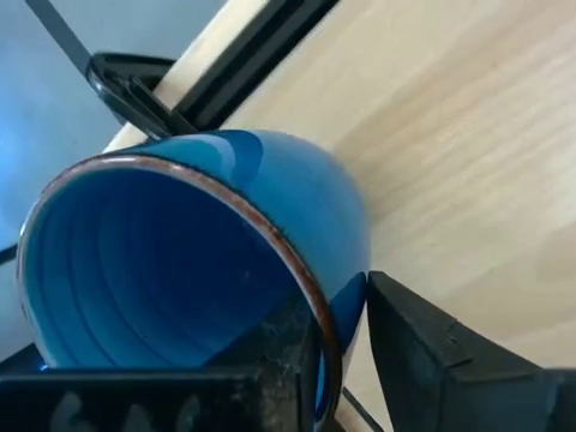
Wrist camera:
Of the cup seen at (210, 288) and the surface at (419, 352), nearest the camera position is the surface at (419, 352).
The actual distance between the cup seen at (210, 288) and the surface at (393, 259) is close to 9.3 cm.
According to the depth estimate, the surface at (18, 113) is 149.0 cm from the camera.
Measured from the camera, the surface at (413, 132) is 17.2 cm away.
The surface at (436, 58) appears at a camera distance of 15.9 cm.
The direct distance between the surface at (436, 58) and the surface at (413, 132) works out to 3.2 cm.
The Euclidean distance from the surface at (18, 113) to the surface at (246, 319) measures 171.5 cm.
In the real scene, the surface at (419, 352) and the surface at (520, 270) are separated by 13.7 cm, point to point.
